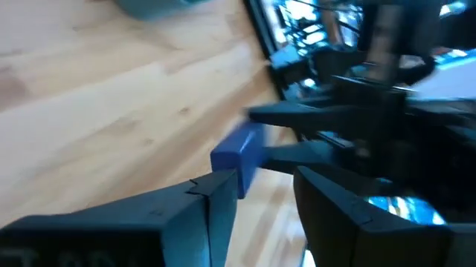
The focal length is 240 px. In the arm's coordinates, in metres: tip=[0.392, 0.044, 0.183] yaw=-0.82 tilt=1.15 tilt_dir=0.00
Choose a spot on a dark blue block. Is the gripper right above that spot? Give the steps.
Dark blue block: at (236, 154)
Going straight down, the gripper lands at: (72, 202)
Gap right in the image ≈ -0.011 m (as if seen from straight overhead; perspective puts the point's pixel right of the landing spot)
Gap up in the image ≈ 0.009 m
Image right, in the arm's axes = (cos(yaw), sin(yaw)) = (cos(-0.82), sin(-0.82)) = (0.682, -0.731)
Image up, in the arm's axes = (-sin(yaw), cos(yaw)) = (0.731, 0.682)
Move = gap right * image right + gap up * image up = -0.011 * (0.682, -0.731) + 0.009 * (0.731, 0.682) = (-0.001, 0.014) m
New position = tip + move = (0.392, 0.044) + (-0.001, 0.014) = (0.391, 0.058) m
Distance to move = sqrt((-0.001)^2 + 0.014^2) = 0.014 m
Lined up (within 0.02 m)? 0.014 < 0.02, so yes
